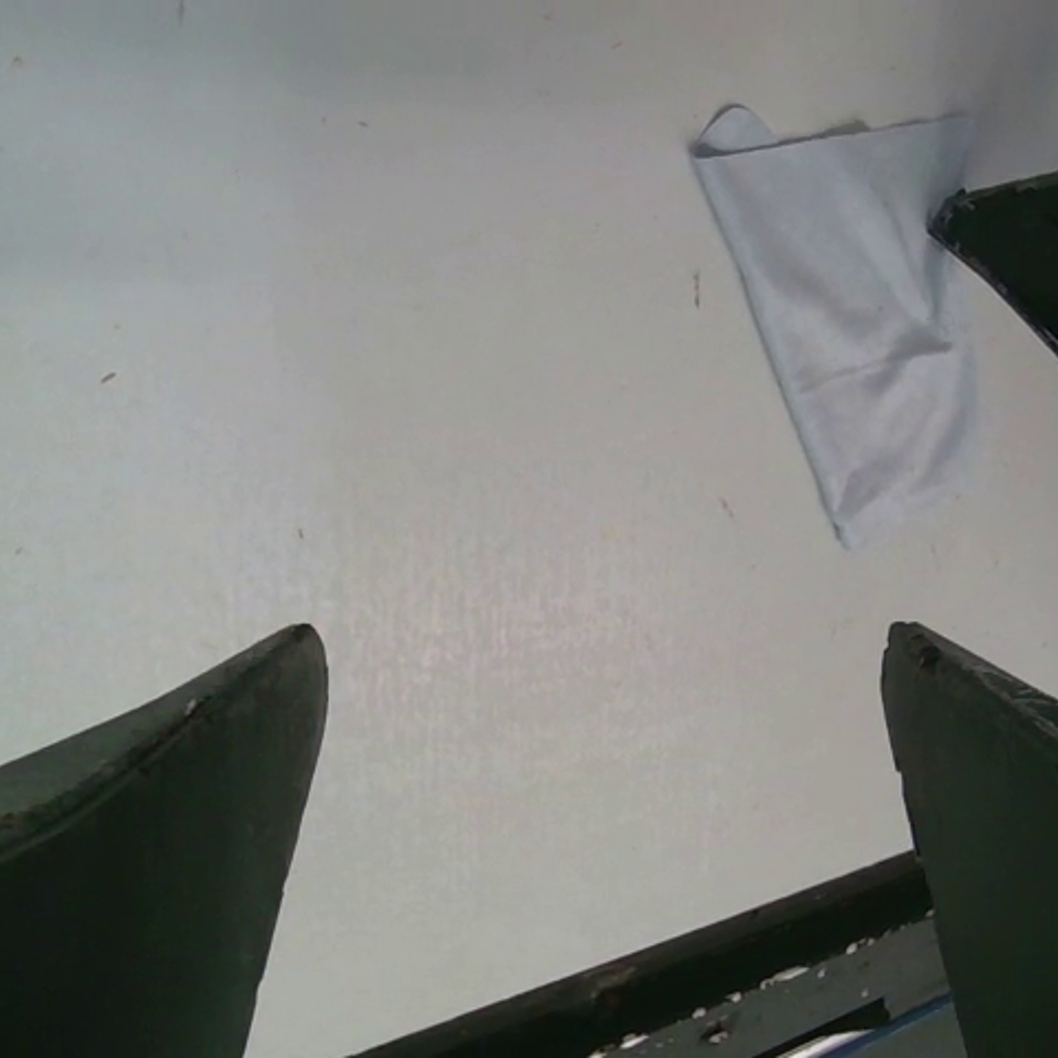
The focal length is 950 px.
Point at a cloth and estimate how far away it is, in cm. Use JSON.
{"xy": [825, 203], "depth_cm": 28.3}
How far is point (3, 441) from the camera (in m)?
0.198
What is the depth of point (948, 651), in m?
0.125
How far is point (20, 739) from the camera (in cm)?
21.9
